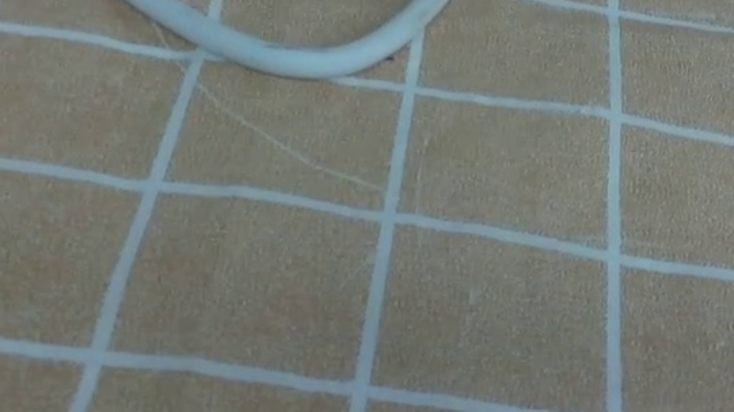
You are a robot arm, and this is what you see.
What depth would a depth sensor at the camera report for pixel <373, 124> in millimetres? Tell me briefly.
Judging by eye, pixel <373, 124> is 261 millimetres from the camera.

From where this photo was taken, how far away is pixel <718, 58> in millimetres? Tell me briefly.
The camera is separated from pixel <718, 58> by 291 millimetres.

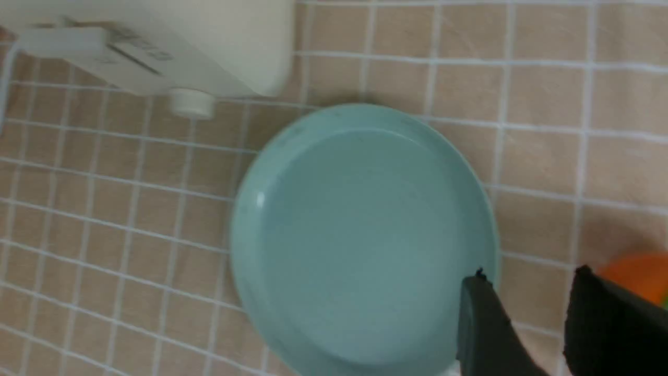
What depth would a depth sensor at the camera report for pixel <443, 334> in millimetres? Tell me briefly.
Judging by eye, pixel <443, 334> is 306 millimetres from the camera.

From where this photo was taken, how far away is pixel <366, 291> in millimetres? Tell me briefly.
The camera is separated from pixel <366, 291> by 329 millimetres.

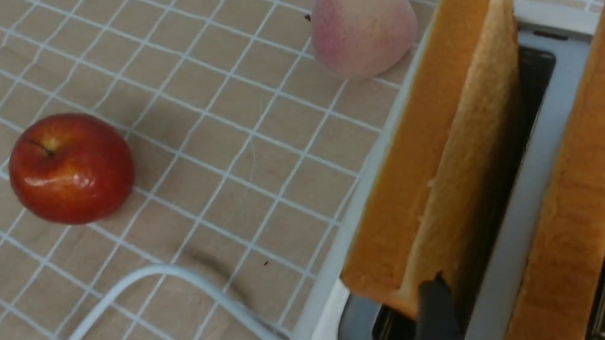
What depth would a depth sensor at the camera report for pixel <249, 129> in millimetres? Tell me briefly.
Judging by eye, pixel <249, 129> is 398 millimetres from the camera.

From where this photo was taken, how far away is pixel <288, 156> in millimetres? Tell me briefly.
The camera is separated from pixel <288, 156> by 380 millimetres.

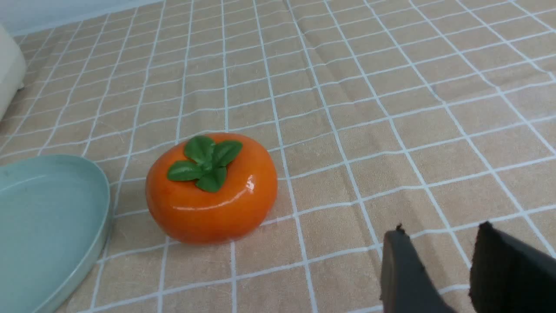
What depth would a depth sensor at the camera report for pixel <330, 299> in millimetres? Tell me briefly.
Judging by eye, pixel <330, 299> is 237 millimetres from the camera.

From where this photo was taken, how far away is pixel <319, 114> in millimetres? Tell me briefly.
The camera is separated from pixel <319, 114> by 366 millimetres.

